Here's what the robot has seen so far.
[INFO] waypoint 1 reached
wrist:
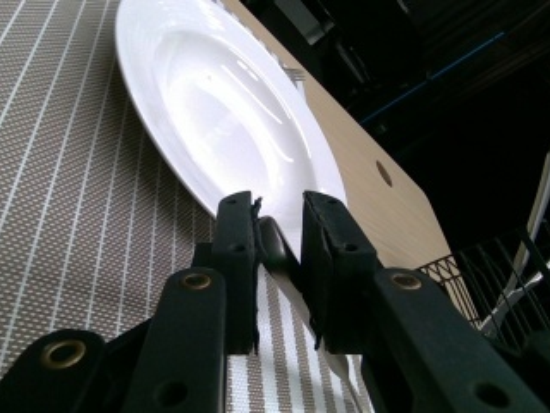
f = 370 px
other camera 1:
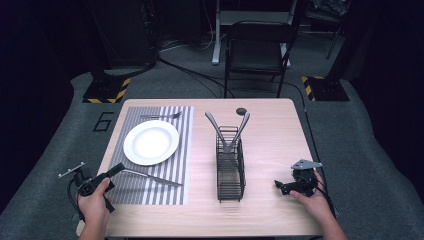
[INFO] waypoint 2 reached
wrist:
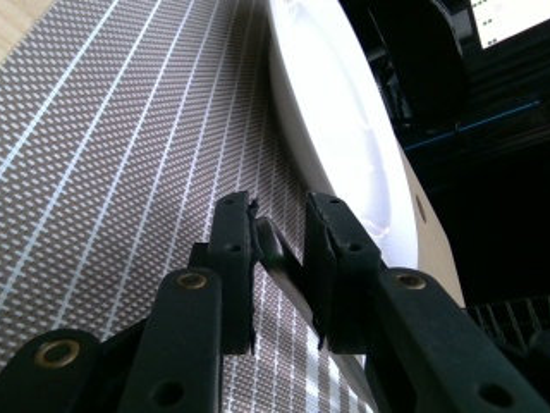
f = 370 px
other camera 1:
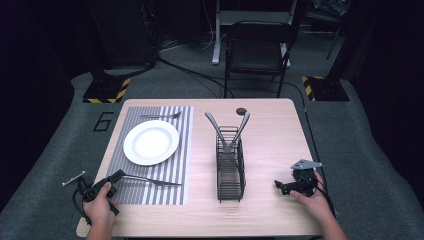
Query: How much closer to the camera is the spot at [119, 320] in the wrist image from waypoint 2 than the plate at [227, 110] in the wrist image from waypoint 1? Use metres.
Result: 0.193
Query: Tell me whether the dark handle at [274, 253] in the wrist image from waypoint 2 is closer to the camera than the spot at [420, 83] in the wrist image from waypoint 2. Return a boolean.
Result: true
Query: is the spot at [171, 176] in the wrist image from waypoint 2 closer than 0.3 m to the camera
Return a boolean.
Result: true
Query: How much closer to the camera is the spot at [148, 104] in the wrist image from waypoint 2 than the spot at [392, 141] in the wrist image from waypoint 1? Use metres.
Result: 1.722
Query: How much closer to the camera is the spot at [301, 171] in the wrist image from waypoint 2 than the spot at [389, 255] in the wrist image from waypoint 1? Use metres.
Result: 0.258
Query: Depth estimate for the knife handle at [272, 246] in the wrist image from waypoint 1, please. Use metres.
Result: 0.095
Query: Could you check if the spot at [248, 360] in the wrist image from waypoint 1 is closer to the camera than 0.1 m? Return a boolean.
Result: false
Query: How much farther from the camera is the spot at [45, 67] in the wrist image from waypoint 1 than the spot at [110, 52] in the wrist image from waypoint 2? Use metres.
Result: 0.057
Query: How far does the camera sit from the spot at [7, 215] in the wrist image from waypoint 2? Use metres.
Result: 0.076
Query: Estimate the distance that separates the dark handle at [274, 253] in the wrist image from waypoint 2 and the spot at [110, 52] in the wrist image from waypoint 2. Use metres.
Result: 0.084
